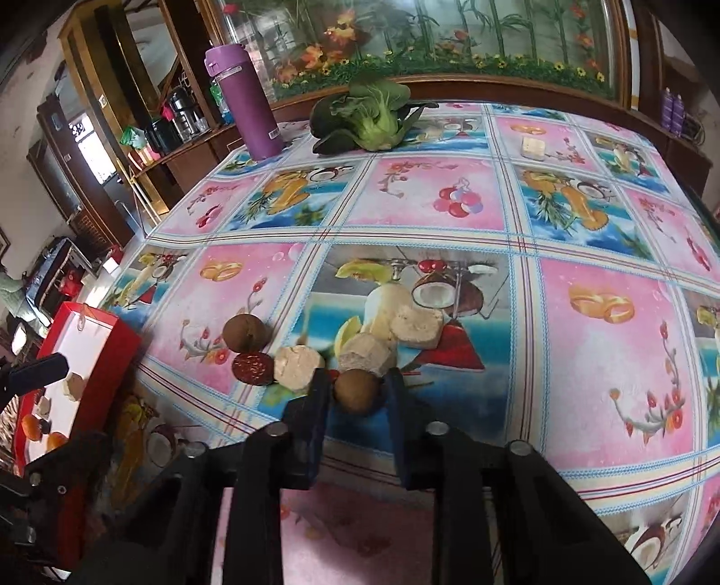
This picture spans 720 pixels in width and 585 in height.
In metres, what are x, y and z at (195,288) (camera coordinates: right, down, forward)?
(-0.142, -0.014, 0.215)

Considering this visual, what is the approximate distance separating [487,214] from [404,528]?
0.667 ft

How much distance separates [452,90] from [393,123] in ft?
2.85

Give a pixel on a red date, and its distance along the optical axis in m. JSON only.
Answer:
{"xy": [253, 368], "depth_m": 0.135}

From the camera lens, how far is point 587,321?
0.12 meters

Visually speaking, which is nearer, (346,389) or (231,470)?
(231,470)

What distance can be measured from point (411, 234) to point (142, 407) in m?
0.23

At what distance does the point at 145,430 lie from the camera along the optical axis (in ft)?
0.44

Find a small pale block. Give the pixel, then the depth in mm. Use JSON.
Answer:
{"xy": [533, 149], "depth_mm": 217}

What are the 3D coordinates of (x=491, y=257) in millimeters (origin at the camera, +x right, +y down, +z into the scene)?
(85, -30, 159)

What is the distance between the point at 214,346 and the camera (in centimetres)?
16.9

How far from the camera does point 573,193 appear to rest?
0.18 metres

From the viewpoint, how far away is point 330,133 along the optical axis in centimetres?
28.7

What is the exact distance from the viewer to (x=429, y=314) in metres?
0.13

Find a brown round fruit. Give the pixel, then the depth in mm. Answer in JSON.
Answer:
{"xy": [246, 333], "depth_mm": 145}

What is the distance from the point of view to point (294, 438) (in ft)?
0.25

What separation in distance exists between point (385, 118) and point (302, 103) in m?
1.02

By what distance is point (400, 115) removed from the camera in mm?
273

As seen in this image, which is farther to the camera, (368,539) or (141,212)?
(141,212)

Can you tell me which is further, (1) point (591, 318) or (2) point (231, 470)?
(1) point (591, 318)
